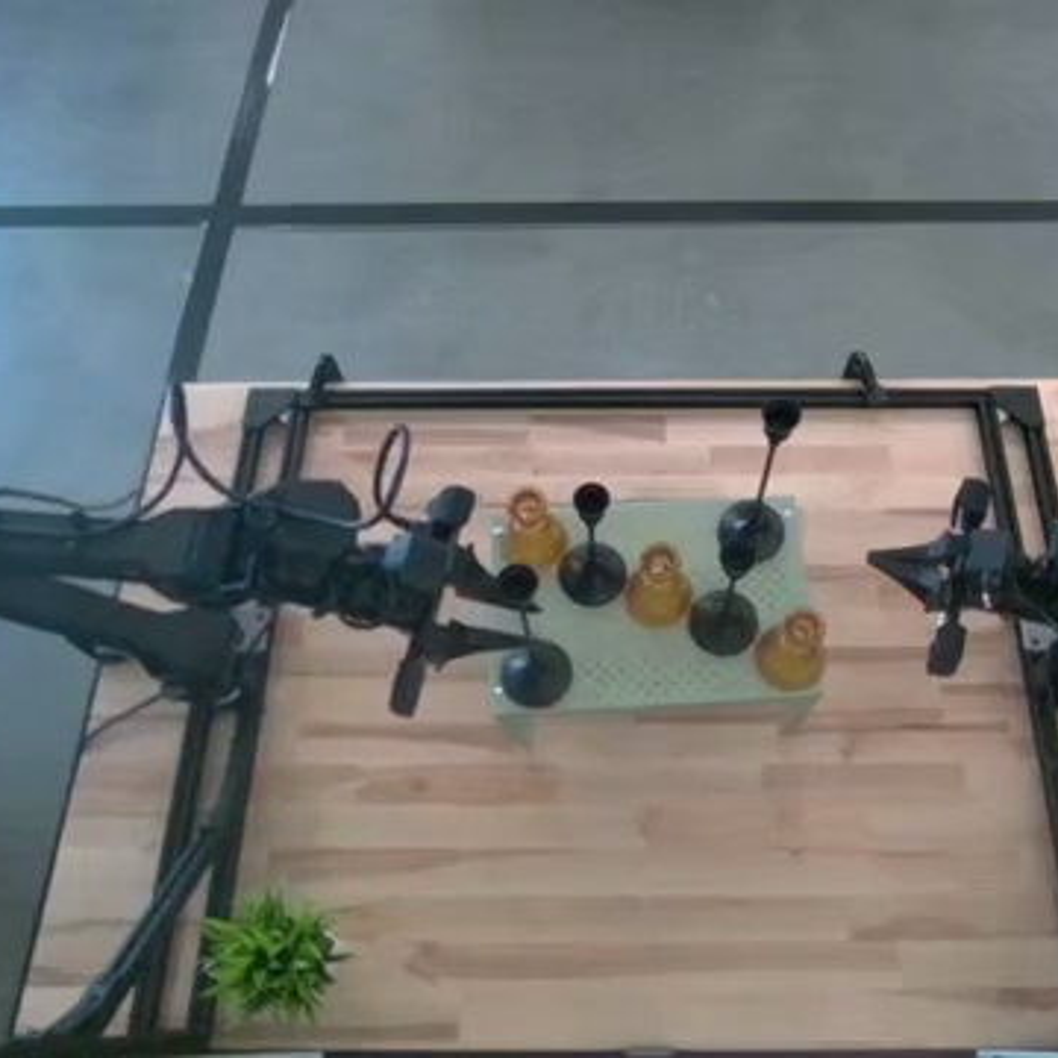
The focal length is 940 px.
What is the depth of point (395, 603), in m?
0.70
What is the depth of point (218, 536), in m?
0.70
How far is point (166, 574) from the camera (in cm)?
68.2
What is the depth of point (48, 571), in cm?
69.7
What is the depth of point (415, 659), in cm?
70.2
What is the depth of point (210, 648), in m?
0.91
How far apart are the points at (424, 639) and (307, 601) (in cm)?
9.6
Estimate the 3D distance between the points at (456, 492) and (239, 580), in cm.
17.8
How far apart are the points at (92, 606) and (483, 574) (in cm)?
37.3
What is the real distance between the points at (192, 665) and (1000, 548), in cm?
75.4
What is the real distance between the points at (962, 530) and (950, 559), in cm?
3.6
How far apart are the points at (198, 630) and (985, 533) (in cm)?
74.4
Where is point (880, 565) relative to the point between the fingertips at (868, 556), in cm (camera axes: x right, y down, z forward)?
1.0, 0.8, -0.7
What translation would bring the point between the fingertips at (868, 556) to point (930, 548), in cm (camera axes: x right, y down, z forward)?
5.3, -0.9, -2.3
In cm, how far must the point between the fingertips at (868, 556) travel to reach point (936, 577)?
7.0
